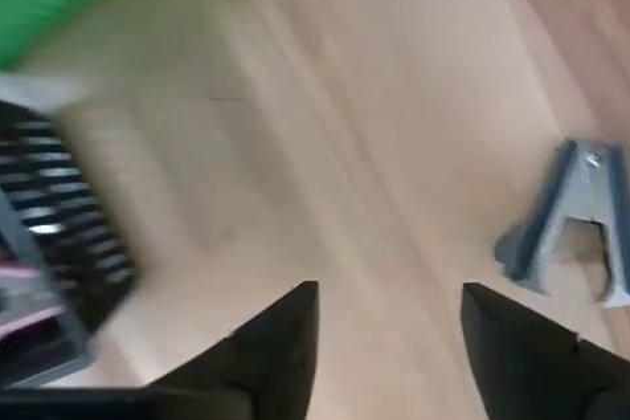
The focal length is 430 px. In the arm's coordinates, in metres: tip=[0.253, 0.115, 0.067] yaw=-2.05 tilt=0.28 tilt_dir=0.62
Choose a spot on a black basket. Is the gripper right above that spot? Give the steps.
Black basket: pixel (11, 162)
Where the gripper would land: (430, 240)
Offset right in the image ≈ -0.149 m
Offset up in the image ≈ 0.035 m
Image right, in the arm's axes = (cos(yaw), sin(yaw)) = (cos(-2.05), sin(-2.05)) = (-0.461, -0.887)
Image up, in the arm's axes = (-sin(yaw), cos(yaw)) = (0.887, -0.461)
Move = offset right * image right + offset up * image up = -0.149 * (-0.461, -0.887) + 0.035 * (0.887, -0.461) = (0.100, 0.116) m
New position = tip + move = (0.253, 0.115) + (0.100, 0.116) = (0.353, 0.231) m
Distance to move = sqrt(0.100^2 + 0.116^2) = 0.153 m
Lined up (within 0.02 m)? 0.153 >= 0.02, so no
